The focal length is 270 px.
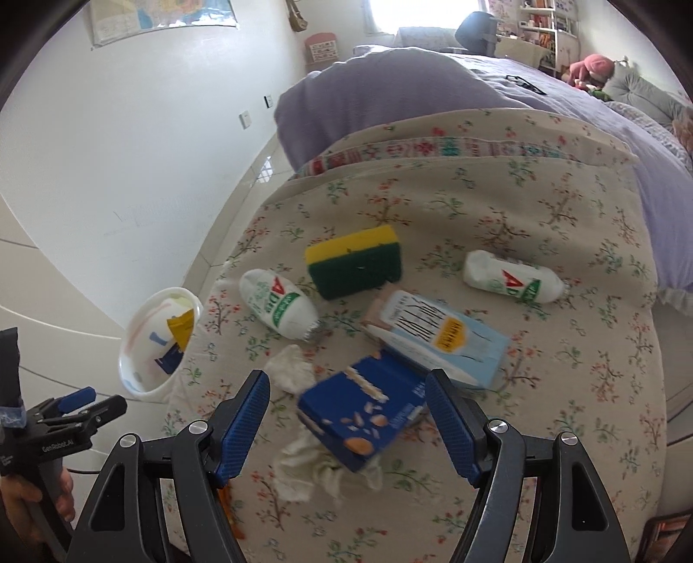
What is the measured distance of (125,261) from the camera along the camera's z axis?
0.504m

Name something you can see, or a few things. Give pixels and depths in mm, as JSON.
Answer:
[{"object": "blue box", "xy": [363, 412], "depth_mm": 157}, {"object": "pale blue carton", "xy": [436, 337], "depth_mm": 202}, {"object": "sponge", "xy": [352, 260], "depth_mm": 236}, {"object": "floral-covered bench", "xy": [542, 216], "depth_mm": 209}]

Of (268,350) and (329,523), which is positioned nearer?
(329,523)

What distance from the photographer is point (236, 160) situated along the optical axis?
1007 millimetres

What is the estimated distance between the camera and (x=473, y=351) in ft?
0.619

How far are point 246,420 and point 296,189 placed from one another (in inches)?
11.65

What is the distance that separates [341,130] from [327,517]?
1.232ft

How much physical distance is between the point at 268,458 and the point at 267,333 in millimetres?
128

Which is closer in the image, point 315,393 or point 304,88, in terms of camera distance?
point 315,393

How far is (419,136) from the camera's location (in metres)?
0.215

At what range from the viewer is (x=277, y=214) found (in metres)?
0.345

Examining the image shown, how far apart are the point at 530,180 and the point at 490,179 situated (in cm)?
4.4

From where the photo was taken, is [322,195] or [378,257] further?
[322,195]

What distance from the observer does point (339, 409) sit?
154mm

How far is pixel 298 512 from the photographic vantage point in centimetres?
17.0

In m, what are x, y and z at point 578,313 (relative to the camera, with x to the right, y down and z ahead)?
(0.253, 0.010, 0.214)

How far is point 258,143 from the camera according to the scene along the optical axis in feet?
3.897

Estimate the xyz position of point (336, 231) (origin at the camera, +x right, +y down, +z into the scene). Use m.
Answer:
(-0.014, -0.089, 0.317)
